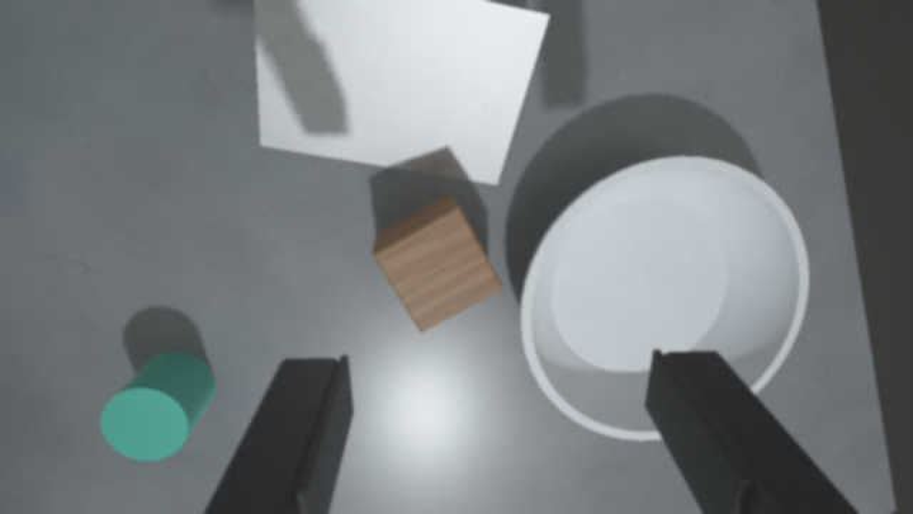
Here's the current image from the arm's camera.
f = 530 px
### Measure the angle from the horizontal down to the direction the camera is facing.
74 degrees

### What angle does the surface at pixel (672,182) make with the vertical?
37 degrees

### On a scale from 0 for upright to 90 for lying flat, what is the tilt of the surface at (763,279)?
35 degrees

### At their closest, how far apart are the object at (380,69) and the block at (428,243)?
0.005 m

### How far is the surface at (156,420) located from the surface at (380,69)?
0.127 m

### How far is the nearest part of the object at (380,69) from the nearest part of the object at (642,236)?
0.025 m

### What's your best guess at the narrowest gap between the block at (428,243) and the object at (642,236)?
0.007 m

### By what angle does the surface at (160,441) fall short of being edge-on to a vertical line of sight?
90 degrees

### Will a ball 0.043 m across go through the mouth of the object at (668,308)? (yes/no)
Yes

